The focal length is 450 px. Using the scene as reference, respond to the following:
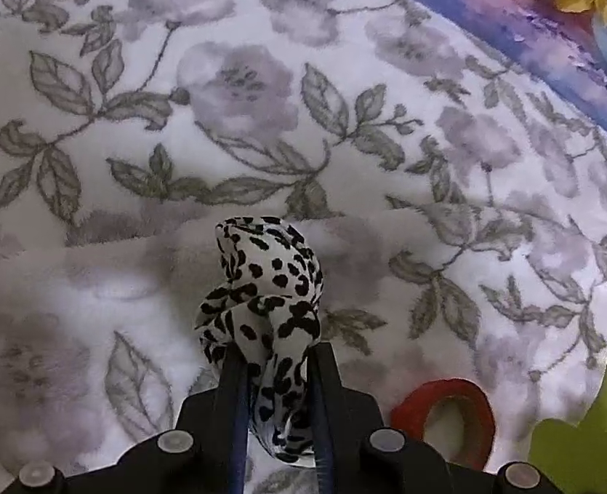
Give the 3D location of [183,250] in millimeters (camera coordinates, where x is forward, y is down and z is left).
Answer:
(181, 2, 50)

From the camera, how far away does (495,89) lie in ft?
0.995

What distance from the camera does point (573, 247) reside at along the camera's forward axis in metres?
0.257

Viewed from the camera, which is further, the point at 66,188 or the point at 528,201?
the point at 528,201

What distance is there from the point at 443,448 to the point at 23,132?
0.263 m

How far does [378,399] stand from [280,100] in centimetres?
16.4

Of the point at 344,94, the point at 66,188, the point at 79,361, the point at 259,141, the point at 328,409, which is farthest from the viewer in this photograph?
the point at 344,94

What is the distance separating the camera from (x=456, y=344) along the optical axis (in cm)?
22.1

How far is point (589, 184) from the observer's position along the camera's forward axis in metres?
0.308

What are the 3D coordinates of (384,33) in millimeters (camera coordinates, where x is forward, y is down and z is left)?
(285, -149, -59)

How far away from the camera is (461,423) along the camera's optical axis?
20.6 cm

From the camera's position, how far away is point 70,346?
164 mm

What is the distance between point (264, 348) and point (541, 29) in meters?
0.343

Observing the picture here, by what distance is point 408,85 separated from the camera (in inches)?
10.77

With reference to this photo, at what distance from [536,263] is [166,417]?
0.229 metres

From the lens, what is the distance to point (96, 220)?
7.32 inches

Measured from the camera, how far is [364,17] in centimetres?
28.5

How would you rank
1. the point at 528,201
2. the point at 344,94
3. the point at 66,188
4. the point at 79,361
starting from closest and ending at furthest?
the point at 79,361, the point at 66,188, the point at 344,94, the point at 528,201

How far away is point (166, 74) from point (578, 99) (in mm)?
346

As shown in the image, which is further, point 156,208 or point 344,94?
point 344,94

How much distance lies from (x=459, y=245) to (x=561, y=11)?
22.5cm

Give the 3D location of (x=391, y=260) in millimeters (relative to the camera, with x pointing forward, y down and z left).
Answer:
(225, 7, -45)

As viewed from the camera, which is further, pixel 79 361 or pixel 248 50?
pixel 248 50
